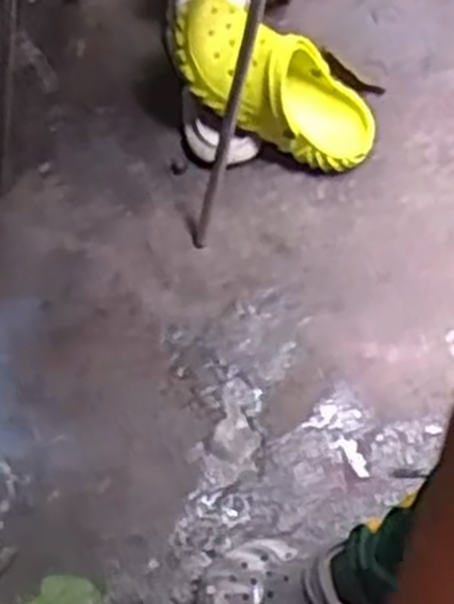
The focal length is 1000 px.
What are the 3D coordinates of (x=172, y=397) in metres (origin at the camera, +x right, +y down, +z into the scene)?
(-0.069, 0.120, 1.259)

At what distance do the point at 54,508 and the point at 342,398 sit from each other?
0.386 meters

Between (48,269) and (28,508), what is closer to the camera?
(28,508)

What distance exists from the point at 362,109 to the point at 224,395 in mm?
427

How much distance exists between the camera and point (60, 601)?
1125mm

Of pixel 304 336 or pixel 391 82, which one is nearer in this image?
pixel 304 336

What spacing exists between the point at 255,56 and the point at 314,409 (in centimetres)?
43.8

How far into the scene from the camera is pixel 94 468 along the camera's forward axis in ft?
3.947

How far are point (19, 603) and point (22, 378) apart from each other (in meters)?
0.286

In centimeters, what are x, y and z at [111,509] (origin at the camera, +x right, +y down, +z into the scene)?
(-13.8, 24.9, 118.4)

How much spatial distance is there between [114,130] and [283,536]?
61.8cm

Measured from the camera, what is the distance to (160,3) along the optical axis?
5.139 ft

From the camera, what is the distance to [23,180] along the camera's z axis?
137.2cm

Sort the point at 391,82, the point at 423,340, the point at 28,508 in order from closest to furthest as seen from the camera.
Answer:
1. the point at 28,508
2. the point at 423,340
3. the point at 391,82

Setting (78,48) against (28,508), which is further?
(78,48)

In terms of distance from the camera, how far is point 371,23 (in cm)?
152.1

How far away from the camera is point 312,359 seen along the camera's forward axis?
1.303m

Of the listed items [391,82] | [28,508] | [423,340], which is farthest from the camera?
[391,82]

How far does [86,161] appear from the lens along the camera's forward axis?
141.1 cm

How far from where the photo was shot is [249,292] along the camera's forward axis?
1326mm

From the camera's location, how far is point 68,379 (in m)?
1.257

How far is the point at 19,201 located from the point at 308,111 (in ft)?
1.297

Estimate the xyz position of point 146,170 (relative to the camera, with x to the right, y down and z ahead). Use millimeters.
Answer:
(-112, -177, 1417)
